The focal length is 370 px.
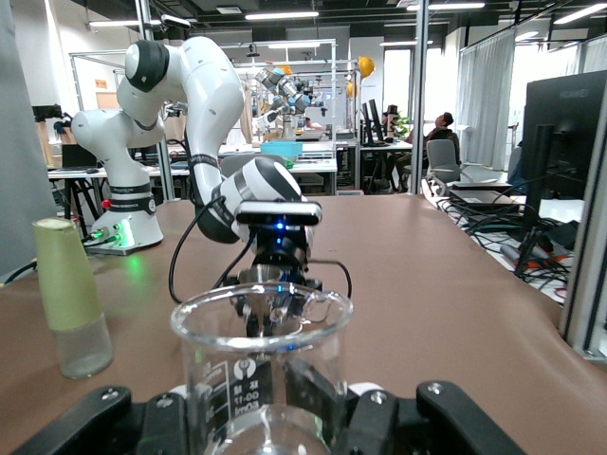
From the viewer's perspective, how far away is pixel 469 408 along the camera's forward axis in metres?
0.096

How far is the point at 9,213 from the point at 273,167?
5.235 ft

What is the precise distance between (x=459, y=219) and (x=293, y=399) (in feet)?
4.276

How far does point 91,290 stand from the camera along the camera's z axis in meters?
0.535

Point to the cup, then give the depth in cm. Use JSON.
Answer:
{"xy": [261, 365], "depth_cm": 10.5}

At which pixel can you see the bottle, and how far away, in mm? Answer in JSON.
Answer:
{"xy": [68, 294], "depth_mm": 505}

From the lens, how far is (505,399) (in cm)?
47.4

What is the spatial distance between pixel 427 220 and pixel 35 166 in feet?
5.839

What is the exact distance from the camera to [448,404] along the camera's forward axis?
0.097 metres

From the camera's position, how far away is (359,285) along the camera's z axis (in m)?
0.809

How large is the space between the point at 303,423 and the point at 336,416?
0.015 meters

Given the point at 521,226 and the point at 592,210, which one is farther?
the point at 521,226

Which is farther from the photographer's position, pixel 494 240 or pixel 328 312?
pixel 494 240

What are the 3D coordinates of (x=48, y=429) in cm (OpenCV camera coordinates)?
(-6.2, 4.8, 8.7)

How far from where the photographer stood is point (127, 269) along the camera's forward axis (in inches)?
36.87

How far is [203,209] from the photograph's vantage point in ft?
1.963

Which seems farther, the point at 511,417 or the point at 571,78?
the point at 571,78

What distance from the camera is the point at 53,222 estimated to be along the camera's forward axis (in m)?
0.502

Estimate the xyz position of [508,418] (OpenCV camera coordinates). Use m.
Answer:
(0.249, 0.232, 0.445)
